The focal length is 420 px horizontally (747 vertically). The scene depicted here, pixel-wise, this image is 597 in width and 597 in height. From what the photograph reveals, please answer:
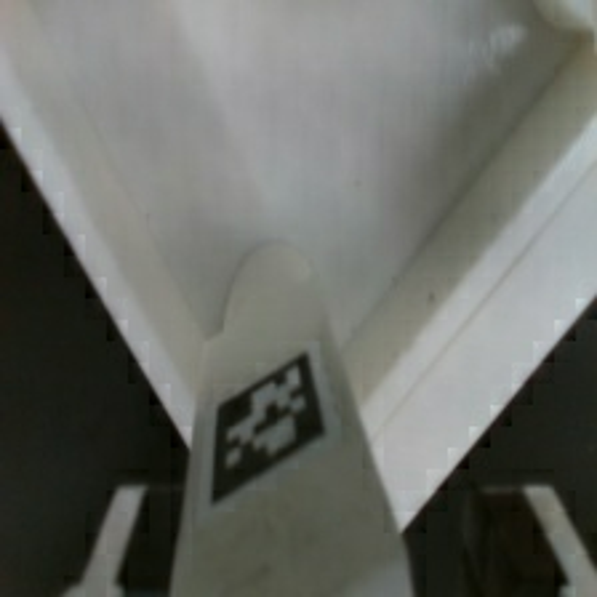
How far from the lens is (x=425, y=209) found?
0.140 metres

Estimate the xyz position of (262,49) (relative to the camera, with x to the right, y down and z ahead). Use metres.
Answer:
(-0.012, -0.041, 0.127)

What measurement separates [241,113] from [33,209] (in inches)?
2.60

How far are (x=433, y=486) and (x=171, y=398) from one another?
7.9cm

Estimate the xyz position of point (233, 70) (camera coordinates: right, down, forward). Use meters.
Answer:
(-0.021, -0.038, 0.127)

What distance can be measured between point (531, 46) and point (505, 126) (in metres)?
0.015

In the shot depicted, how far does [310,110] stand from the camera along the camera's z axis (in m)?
0.131

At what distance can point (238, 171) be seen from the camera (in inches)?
5.23

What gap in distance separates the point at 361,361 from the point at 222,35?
0.070m

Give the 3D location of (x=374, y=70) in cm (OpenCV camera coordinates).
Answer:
(2.2, -3.9, 13.1)

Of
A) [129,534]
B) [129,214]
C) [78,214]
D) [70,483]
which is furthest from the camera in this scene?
[70,483]

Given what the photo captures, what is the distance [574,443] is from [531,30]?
0.305 ft

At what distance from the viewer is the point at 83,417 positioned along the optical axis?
14.4 centimetres

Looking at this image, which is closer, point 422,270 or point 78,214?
point 78,214

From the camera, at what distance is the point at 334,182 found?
136mm

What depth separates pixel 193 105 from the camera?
0.419ft

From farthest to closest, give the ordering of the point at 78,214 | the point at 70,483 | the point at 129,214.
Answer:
the point at 70,483, the point at 129,214, the point at 78,214

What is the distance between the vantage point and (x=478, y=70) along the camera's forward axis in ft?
0.438

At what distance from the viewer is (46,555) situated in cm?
15.2

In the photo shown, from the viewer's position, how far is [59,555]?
15.3 centimetres

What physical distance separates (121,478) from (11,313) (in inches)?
1.82

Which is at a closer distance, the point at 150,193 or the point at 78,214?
the point at 78,214
